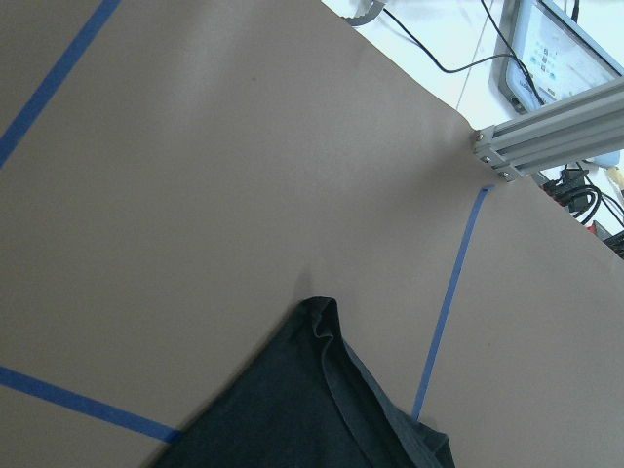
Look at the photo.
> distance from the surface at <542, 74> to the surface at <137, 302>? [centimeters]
71 cm
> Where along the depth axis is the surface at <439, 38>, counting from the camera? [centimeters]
67 cm
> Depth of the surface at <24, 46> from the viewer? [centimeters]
31 cm
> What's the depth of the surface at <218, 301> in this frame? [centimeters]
36 cm
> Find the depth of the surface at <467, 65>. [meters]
0.69 m
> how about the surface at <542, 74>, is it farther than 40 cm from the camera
yes
